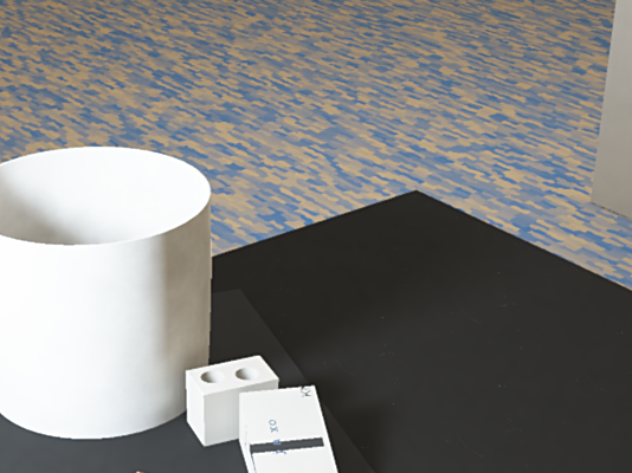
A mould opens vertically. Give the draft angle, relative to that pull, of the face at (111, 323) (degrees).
About 1 degree
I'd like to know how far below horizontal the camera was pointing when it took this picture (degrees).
About 25 degrees
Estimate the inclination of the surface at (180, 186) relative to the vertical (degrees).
About 0 degrees
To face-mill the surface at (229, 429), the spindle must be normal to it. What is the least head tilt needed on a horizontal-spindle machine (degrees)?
About 0 degrees
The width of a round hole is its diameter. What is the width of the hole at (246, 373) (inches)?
About 0.8 inches
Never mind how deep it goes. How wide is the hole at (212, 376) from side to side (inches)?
About 0.8 inches
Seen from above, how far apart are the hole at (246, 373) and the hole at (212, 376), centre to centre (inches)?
About 1.1 inches
